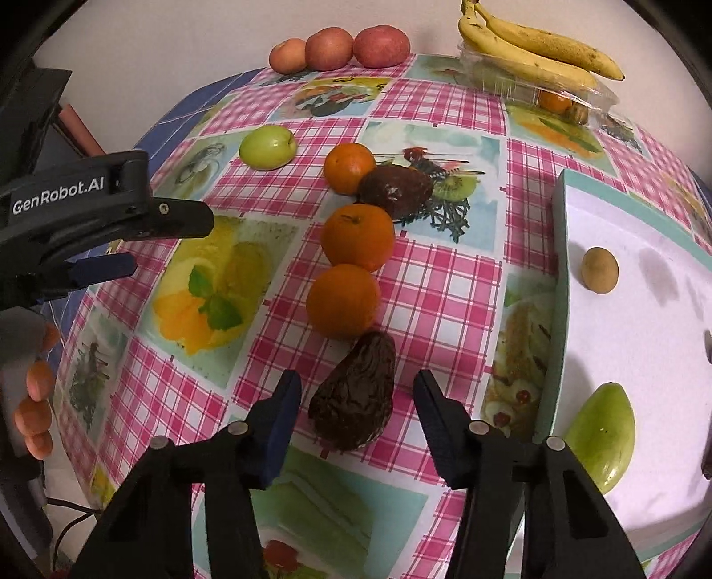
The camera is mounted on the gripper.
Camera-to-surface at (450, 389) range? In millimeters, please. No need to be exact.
about 120 millimeters
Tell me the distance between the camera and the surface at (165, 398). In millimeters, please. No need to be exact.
about 144 millimeters
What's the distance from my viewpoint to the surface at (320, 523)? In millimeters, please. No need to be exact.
about 104 millimeters
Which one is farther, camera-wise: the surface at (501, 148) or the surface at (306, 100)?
the surface at (306, 100)
